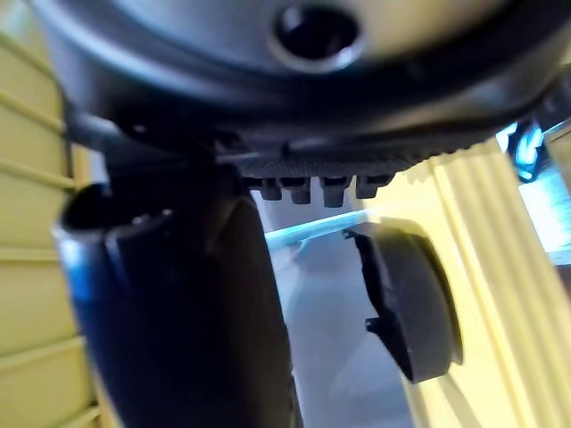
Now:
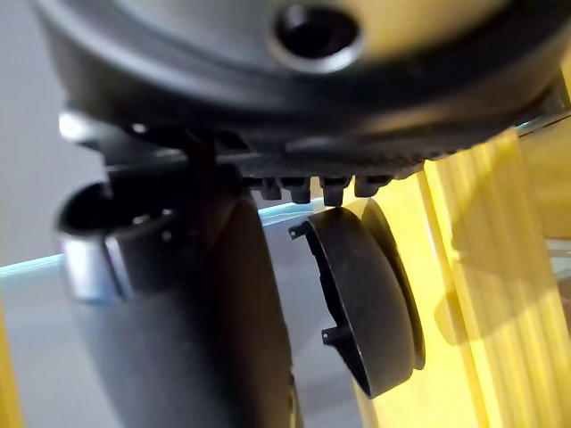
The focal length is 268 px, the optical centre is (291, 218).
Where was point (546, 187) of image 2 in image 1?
hidden
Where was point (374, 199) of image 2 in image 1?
hidden
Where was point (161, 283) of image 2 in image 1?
on the gripper
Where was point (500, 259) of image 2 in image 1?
[473, 167]
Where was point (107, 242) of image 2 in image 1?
on the gripper
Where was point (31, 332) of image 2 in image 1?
hidden
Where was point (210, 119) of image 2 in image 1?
on the gripper
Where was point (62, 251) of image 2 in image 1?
on the gripper
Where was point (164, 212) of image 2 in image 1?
on the gripper
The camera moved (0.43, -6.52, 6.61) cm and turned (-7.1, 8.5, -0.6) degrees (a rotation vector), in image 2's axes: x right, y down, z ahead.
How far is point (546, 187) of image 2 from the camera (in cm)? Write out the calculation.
Same point in image 1: hidden, so can't triangulate
Depth ≈ 10.2 cm
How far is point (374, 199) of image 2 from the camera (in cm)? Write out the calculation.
Same point in image 1: hidden, so can't triangulate
Depth ≈ 17.2 cm
